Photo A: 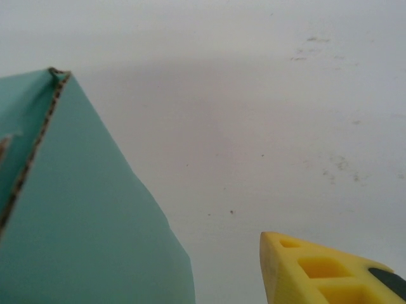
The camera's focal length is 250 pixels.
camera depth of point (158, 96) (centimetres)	25
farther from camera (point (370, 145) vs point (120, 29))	point (120, 29)
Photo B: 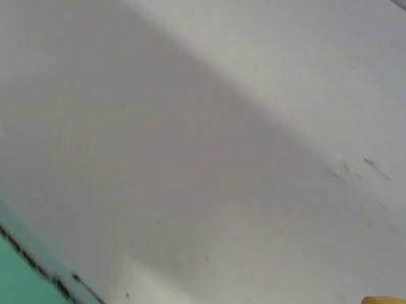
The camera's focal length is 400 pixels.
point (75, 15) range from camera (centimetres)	32
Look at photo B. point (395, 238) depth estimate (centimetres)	28
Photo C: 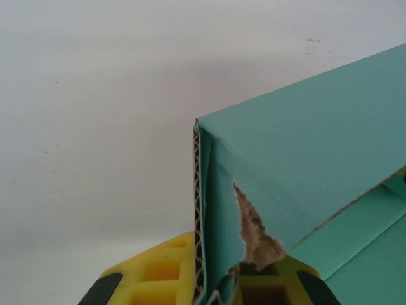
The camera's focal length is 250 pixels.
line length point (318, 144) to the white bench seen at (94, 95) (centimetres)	22
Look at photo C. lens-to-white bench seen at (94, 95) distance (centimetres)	24
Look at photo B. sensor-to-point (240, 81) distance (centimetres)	31
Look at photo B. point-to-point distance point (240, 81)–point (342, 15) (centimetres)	11
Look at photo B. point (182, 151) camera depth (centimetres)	29
